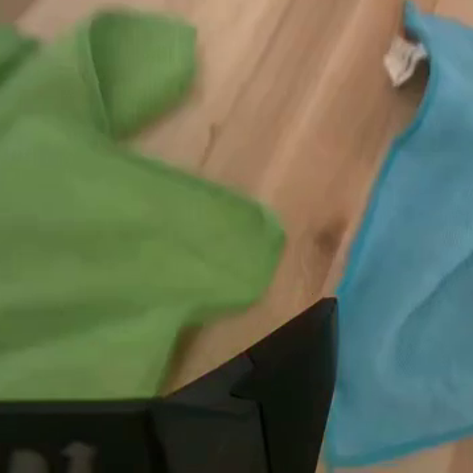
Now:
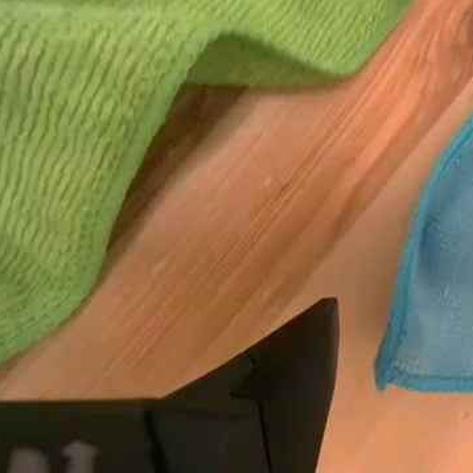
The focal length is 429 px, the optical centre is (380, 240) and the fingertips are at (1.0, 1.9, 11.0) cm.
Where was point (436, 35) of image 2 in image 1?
[302, 256]
